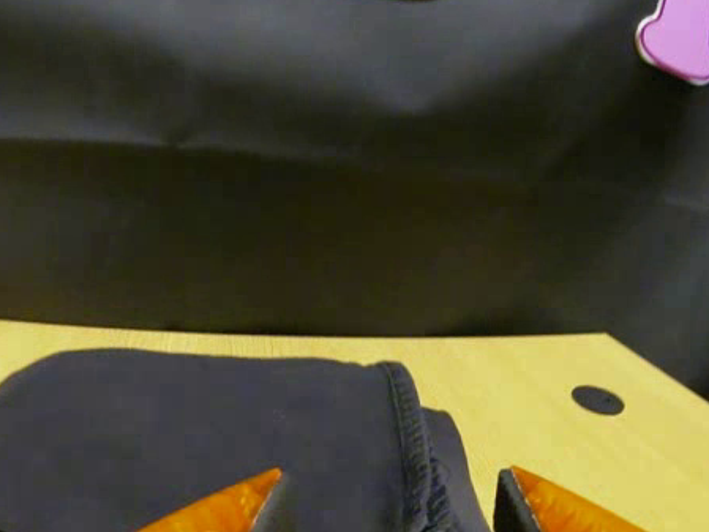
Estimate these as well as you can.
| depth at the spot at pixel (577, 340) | 0.53 metres |
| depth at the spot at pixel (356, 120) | 0.38 metres |
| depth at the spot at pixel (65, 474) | 0.19 metres |
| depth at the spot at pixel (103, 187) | 0.36 metres |
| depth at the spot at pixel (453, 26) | 0.36 metres |
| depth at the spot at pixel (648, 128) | 0.43 metres |
